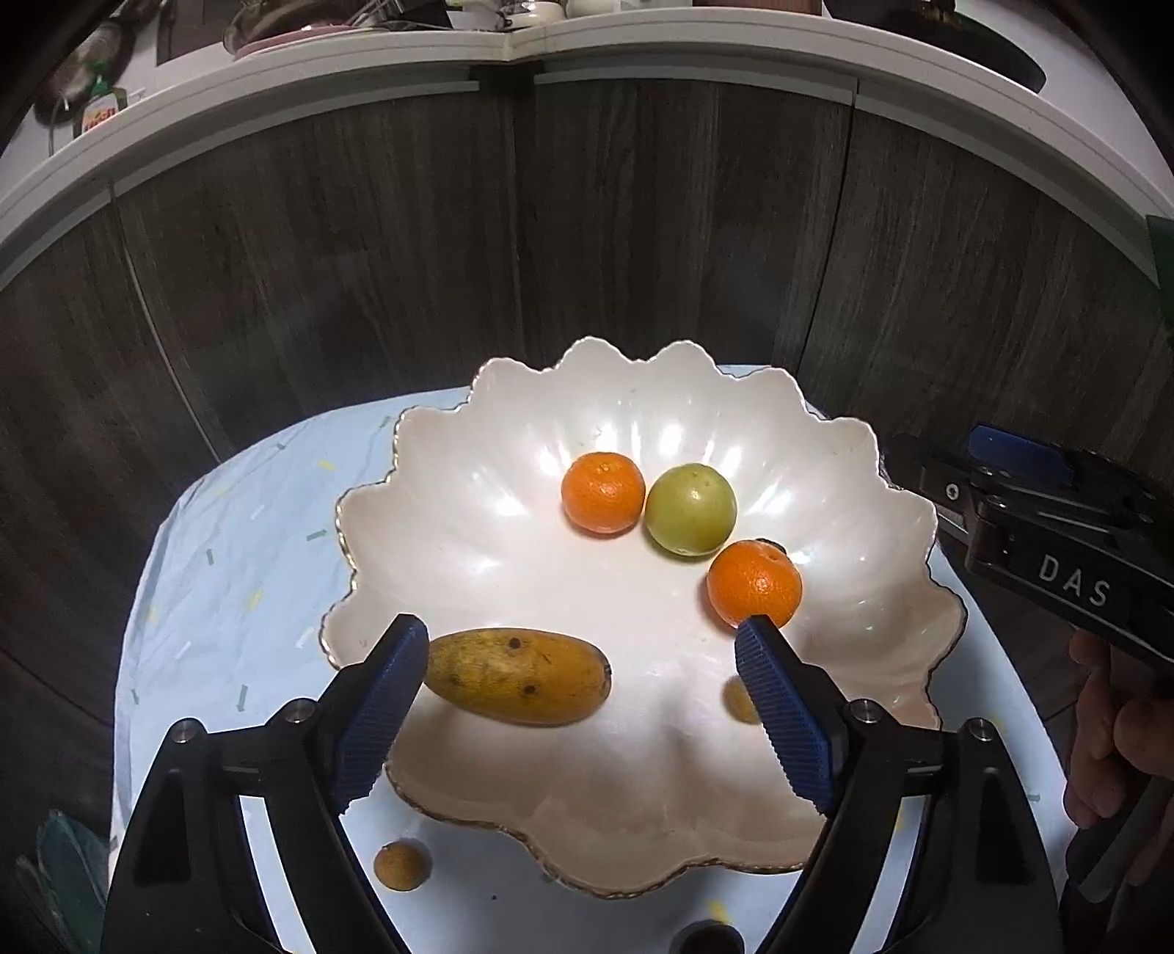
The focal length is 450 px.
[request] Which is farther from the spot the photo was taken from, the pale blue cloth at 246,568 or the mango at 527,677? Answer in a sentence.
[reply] The farther one is the pale blue cloth.
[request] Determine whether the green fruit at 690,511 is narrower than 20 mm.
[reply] No.
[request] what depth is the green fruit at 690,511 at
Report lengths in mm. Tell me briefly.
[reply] Depth: 215 mm.
